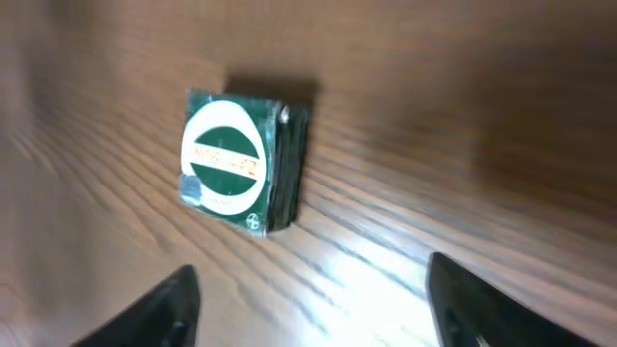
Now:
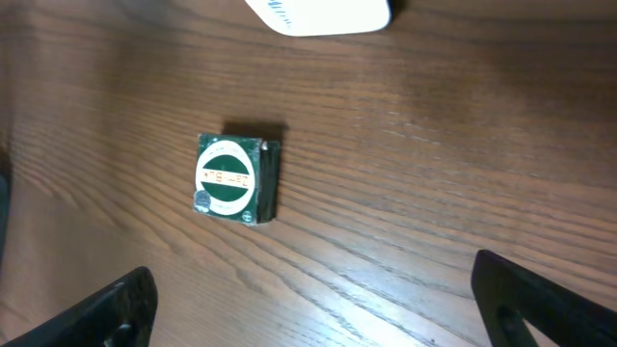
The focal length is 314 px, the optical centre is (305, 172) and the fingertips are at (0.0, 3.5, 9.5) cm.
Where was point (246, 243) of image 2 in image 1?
[252, 251]
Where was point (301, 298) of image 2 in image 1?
[324, 337]
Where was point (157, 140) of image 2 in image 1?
[141, 96]
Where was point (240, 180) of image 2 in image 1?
[245, 166]
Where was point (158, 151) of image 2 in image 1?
[142, 112]
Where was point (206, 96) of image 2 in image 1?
[204, 32]
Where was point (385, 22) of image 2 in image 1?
out of view
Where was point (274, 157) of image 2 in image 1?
[298, 132]
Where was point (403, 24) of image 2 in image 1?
out of view
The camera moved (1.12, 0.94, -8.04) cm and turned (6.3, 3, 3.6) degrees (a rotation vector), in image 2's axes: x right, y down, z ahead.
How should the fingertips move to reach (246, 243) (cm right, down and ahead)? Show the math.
Match in image 1: (252, 251)
Lens distortion: small
Corrected for the turn = (252, 251) rotated by (-6.3, -3, -3.6) degrees = (239, 294)
Parallax in y = 294 - 243 = 51 px
Pixels from centre = 294 - 172 = 122 px
Depth = (focal length * move down - pixels from centre * move ahead) / parallax = (314 * 0.94 - 122 * (-8.04)) / 51 = (295.16 - (-980.88)) / 51 = 1276.04 / 51 = 25.0 cm
Right of the camera = (x - centre x) * depth / focal length = (246 - 305) * 25.0 / 314 = -4.7 cm
Down from the camera = (y - centre y) * depth / focal length = (243 - 172) * 25.0 / 314 = 5.7 cm
Offset = (right, down, depth) - fingertips = (-4.7, 5.7, 25.0) - (0.0, 3.5, 9.5) = (-4.7, 2.2, 15.5) cm
Would the fingertips close on that exact spot? no
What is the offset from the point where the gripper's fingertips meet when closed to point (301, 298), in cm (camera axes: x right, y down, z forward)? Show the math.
Match in image 1: (324, 337)
Lens distortion: small
Corrected for the turn = (324, 337) rotated by (-6.3, -3, -3.6) degrees = (320, 382)
Parallax in y = 382 - 298 = 84 px
Pixels from centre = 382 - 172 = 210 px
Depth = (focal length * move down - pixels from centre * move ahead) / parallax = (314 * 0.94 - 210 * (-8.04)) / 84 = (295.16 - (-1688.4)) / 84 = 1983.56 / 84 = 23.6 cm
Right of the camera = (x - centre x) * depth / focal length = (301 - 305) * 23.6 / 314 = -0.3 cm
Down from the camera = (y - centre y) * depth / focal length = (298 - 172) * 23.6 / 314 = 9.5 cm
Offset = (right, down, depth) - fingertips = (-0.3, 9.5, 23.6) - (0.0, 3.5, 9.5) = (-0.3, 6.0, 14.1) cm
Would the fingertips close on that exact spot? no
